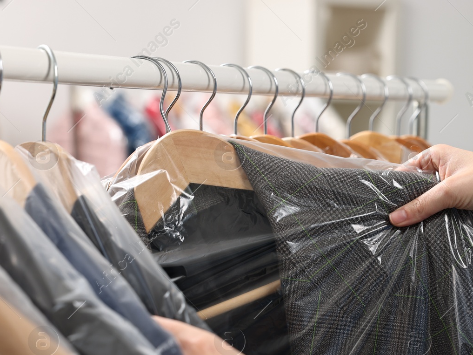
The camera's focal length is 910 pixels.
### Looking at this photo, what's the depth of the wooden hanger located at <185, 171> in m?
About 1.016 m.

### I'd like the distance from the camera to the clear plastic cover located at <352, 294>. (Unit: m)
About 1.025 m.

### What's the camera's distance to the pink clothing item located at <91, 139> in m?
About 2.221 m.

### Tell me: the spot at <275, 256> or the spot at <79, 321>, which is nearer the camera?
The spot at <79, 321>.

